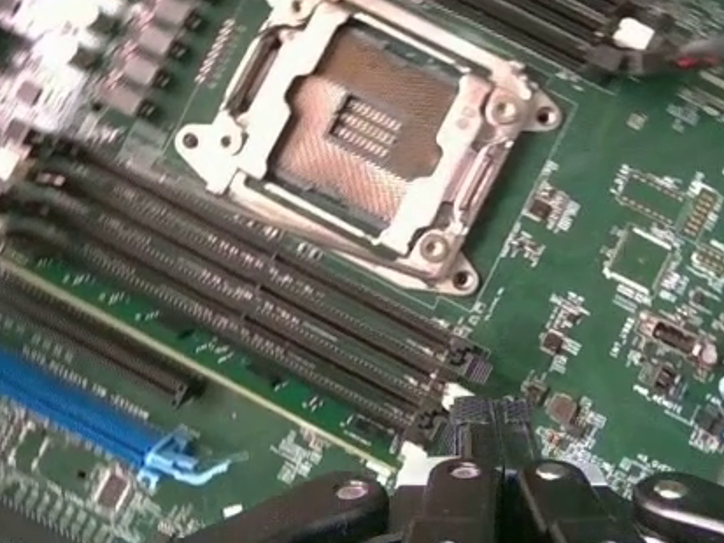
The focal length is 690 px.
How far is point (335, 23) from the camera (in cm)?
20.8
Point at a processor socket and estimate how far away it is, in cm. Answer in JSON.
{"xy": [365, 130], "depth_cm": 21.2}
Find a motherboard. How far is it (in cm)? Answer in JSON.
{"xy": [302, 144], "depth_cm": 21.0}
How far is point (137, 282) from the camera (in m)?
0.209
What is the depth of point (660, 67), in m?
0.191
